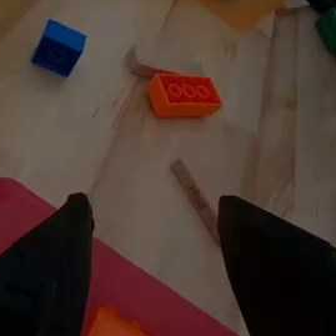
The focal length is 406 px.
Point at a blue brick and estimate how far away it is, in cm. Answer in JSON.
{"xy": [58, 49], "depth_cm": 30.4}
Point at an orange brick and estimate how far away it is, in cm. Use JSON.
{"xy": [185, 95], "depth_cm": 35.1}
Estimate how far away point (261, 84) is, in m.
0.459
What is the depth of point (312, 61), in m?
0.549
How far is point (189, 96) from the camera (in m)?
0.352
